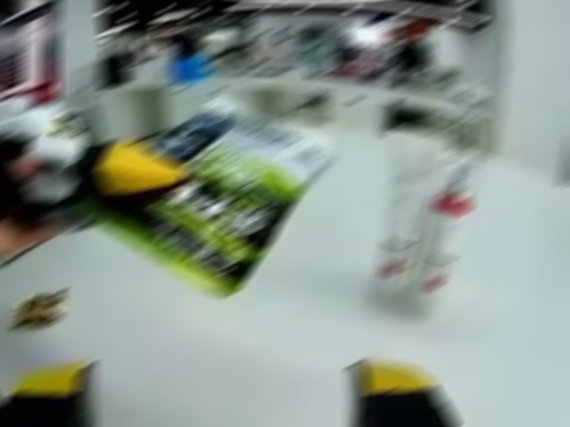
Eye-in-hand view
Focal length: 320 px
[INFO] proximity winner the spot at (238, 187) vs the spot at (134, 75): spot at (238, 187)
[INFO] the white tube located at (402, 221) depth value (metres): 0.311
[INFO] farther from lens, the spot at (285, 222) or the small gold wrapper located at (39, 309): spot at (285, 222)
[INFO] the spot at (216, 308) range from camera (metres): 0.338
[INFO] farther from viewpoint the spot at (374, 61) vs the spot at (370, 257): spot at (374, 61)
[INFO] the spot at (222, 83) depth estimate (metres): 2.720
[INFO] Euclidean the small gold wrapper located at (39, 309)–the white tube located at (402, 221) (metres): 0.418
